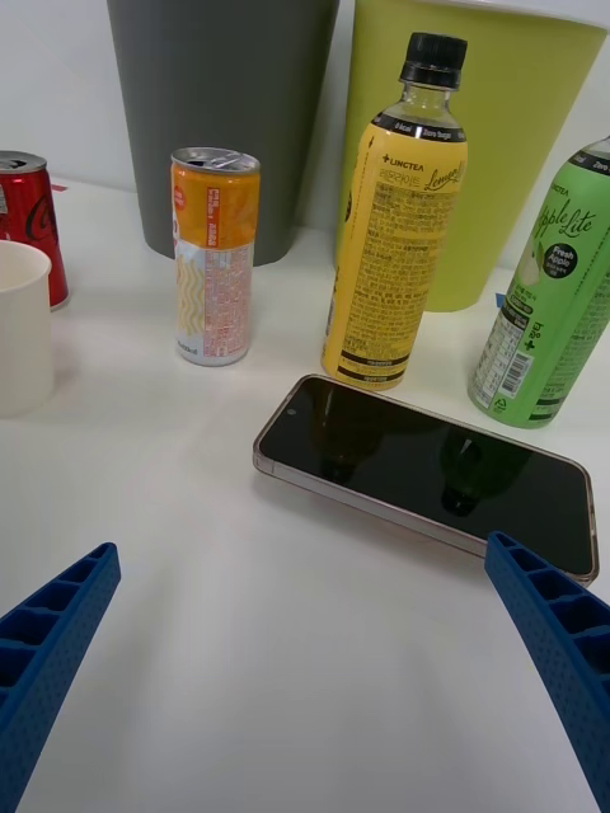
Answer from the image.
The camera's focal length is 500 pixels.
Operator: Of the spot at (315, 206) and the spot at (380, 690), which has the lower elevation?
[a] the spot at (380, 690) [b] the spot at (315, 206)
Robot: a
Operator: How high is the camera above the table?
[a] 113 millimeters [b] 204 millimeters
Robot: b
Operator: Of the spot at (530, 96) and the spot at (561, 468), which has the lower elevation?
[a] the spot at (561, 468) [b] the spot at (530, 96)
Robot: a
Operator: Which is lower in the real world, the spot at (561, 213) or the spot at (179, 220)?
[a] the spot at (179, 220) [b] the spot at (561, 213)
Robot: a
